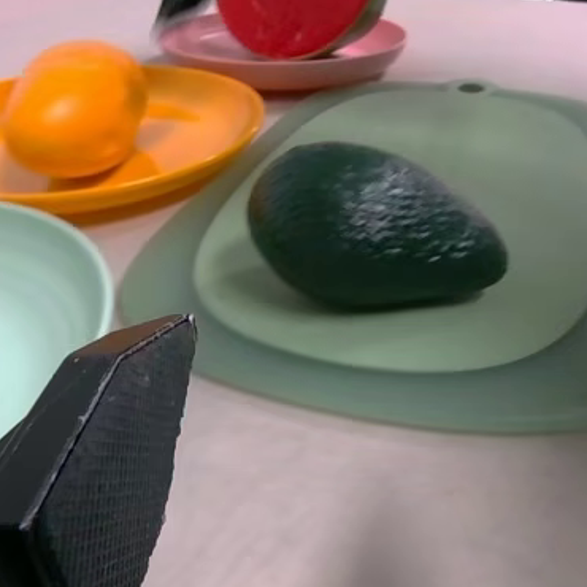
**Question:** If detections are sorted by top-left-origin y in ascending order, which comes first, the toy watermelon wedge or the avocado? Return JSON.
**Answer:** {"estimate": "the toy watermelon wedge"}

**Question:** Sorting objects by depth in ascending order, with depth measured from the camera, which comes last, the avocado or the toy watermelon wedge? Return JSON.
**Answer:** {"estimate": "the toy watermelon wedge"}

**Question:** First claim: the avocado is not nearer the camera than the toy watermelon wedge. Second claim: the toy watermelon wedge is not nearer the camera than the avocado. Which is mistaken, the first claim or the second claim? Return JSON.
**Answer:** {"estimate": "the first claim"}

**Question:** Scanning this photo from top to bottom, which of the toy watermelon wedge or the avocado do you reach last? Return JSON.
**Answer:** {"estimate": "the avocado"}

